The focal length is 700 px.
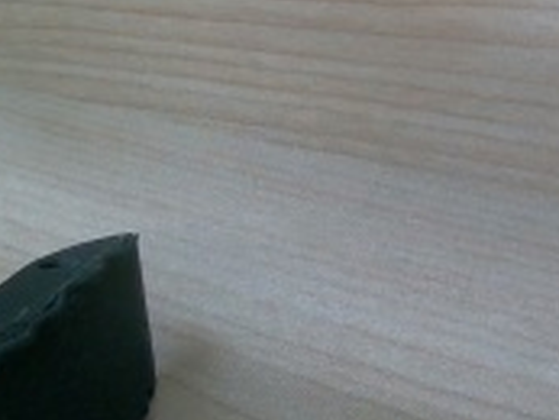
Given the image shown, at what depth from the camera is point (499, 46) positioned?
11.8 centimetres

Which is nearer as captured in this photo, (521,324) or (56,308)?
(56,308)

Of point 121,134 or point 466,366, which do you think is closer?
point 466,366

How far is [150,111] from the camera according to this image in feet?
0.410

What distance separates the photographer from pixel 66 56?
0.134 metres

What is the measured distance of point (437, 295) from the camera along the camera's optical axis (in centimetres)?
10.0

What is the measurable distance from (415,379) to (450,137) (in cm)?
4.0

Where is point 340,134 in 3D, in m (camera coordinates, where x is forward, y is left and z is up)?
(0.116, -0.010, 0.012)

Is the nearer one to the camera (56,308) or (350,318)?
(56,308)

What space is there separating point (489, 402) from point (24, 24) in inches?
4.16

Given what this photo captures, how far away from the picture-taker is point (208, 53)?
0.129 metres

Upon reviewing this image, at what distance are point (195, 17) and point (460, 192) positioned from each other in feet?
0.195

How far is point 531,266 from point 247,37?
0.065m

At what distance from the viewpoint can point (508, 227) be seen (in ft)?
0.336

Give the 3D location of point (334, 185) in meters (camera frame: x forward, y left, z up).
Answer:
(0.112, -0.009, 0.004)

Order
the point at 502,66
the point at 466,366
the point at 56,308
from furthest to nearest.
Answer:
the point at 502,66
the point at 466,366
the point at 56,308

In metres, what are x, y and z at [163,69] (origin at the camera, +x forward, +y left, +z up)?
(0.129, 0.019, 0.024)

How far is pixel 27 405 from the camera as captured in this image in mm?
69

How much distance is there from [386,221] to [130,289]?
4.0 centimetres

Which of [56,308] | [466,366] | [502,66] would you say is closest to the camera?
[56,308]

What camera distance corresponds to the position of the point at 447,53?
11.9 centimetres

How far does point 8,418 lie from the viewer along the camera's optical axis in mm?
67

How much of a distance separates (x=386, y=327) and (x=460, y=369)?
12 millimetres
